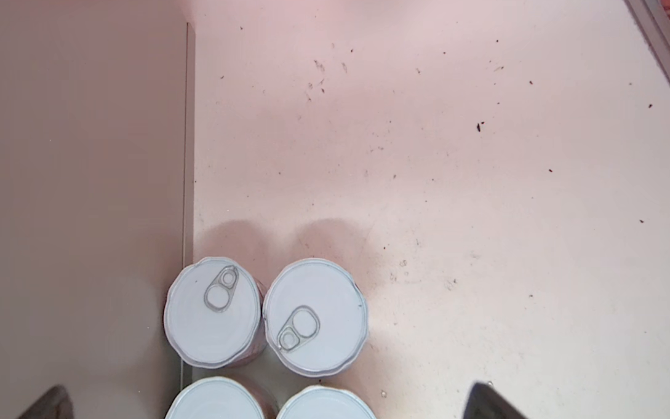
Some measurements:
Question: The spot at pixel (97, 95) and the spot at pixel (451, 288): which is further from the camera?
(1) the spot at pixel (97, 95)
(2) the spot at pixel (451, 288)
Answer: 2

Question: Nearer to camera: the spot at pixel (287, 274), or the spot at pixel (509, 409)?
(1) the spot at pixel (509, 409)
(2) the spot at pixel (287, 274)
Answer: 1

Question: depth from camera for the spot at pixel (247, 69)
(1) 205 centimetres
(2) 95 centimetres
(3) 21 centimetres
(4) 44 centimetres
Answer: 4

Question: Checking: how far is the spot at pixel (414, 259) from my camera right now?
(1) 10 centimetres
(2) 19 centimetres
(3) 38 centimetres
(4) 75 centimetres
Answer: 3

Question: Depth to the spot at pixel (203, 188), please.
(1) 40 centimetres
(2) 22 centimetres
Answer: 1

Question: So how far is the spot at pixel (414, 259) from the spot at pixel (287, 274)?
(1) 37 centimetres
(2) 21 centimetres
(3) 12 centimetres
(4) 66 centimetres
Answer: 3

